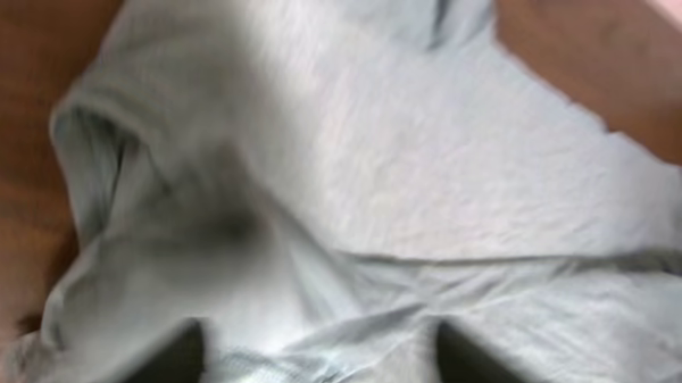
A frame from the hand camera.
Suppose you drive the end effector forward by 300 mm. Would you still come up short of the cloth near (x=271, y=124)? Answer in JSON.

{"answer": false}

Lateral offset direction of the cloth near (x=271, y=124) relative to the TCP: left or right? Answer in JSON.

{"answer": "left"}

